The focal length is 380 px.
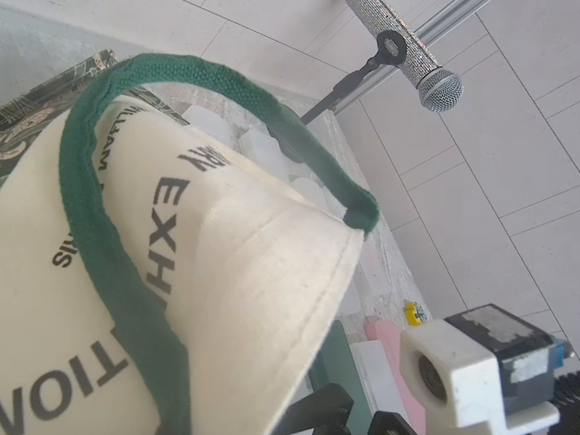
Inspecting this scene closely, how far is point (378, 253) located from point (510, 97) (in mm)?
362

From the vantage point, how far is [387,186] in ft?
3.09

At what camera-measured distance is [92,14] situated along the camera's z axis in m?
0.43

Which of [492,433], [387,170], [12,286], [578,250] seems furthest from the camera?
[387,170]

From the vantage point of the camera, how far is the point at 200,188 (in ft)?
0.40

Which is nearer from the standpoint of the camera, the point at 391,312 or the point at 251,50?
the point at 251,50

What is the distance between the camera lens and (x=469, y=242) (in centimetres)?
87.4

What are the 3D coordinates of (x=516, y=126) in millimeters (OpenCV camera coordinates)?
(397, -156, 820)

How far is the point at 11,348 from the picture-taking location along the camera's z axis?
10.0 cm

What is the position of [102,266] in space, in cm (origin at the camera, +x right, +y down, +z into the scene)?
(-6.1, 1.5, 11.4)

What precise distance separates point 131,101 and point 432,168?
0.82 m

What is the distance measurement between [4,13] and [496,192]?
0.86 meters

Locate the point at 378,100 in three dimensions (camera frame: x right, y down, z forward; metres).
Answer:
(0.188, -0.248, 0.938)

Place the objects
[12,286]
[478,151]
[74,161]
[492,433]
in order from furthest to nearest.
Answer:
[478,151] → [492,433] → [74,161] → [12,286]

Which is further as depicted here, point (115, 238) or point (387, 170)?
point (387, 170)

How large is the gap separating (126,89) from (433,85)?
0.48 metres

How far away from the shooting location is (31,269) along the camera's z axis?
0.12 metres

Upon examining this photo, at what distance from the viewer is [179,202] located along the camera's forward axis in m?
0.12

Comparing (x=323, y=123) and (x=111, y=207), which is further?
(x=323, y=123)

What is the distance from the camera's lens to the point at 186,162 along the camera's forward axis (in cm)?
13.1

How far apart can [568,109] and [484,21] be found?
210 millimetres

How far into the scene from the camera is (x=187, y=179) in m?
0.12

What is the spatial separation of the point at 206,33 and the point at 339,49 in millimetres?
309
